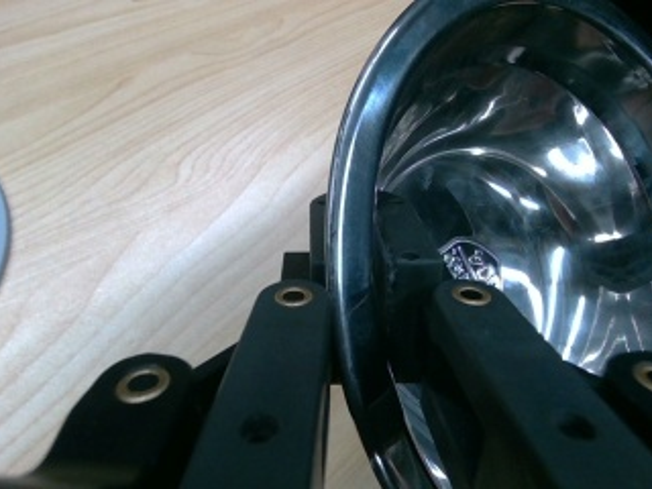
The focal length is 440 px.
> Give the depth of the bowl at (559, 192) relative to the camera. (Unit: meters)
Maybe 0.174 m.
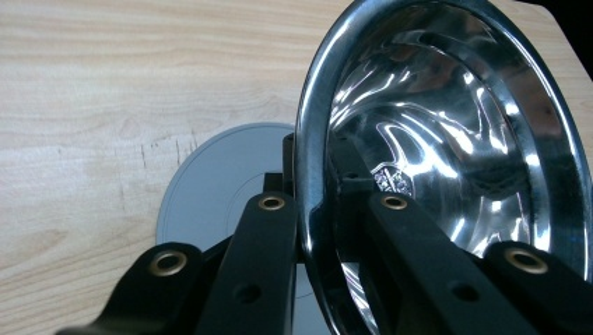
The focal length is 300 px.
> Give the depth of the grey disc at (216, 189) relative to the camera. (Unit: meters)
Maybe 0.195 m.
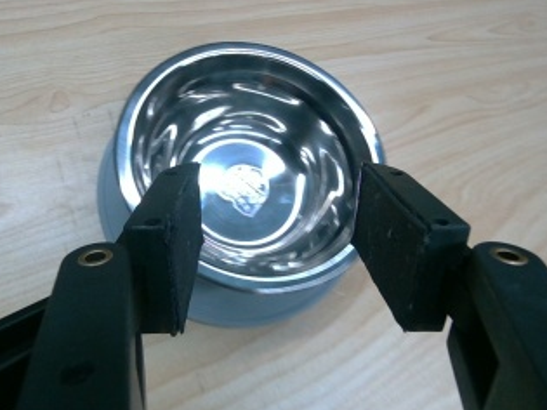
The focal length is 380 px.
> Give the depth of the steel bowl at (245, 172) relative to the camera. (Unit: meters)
Maybe 0.231 m.
